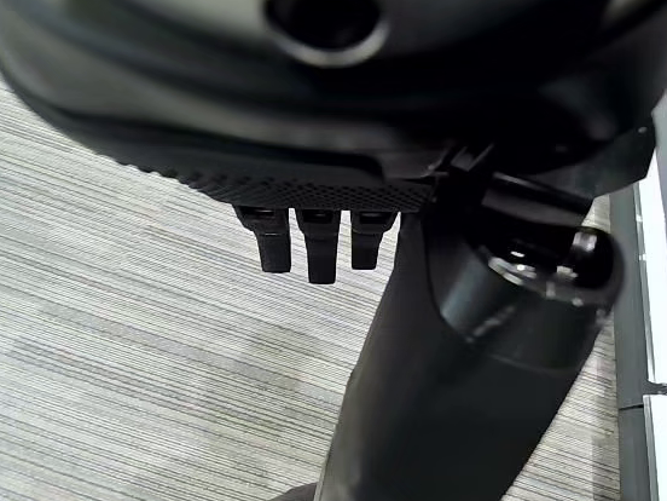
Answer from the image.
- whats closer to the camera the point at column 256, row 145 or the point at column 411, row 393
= point at column 256, row 145
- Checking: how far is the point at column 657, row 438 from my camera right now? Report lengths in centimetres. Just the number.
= 50.9
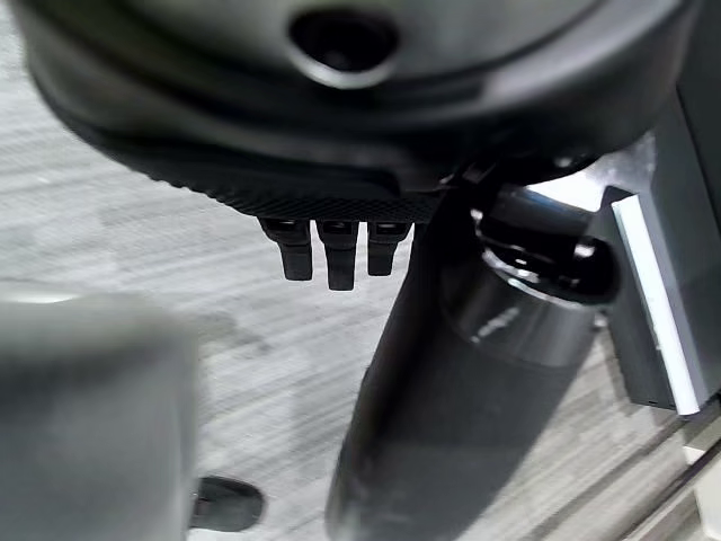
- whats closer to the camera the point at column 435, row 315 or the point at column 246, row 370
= point at column 435, row 315
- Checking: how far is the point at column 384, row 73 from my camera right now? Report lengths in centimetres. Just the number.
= 4.8
